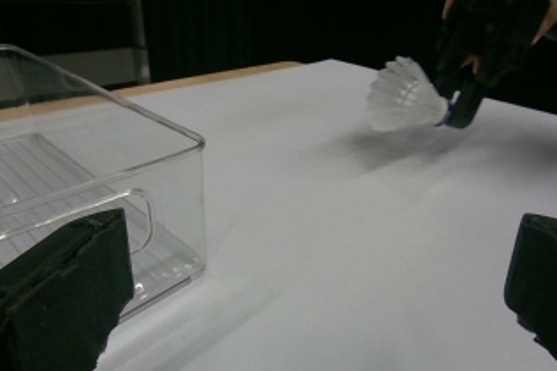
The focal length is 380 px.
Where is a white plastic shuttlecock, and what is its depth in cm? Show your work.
Location: (405, 101)
Edges: (400, 56), (410, 126)
Size in pixels = √((410 - 400)² + (126 - 56)²) = 71 px
Actual size ≈ 6.0 cm
Distance = focal length × actual size / size in pixels = 380 × 6.0 / 71 = 32.1 cm
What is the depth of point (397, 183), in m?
0.326
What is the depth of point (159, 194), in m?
0.164
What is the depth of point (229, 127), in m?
0.403
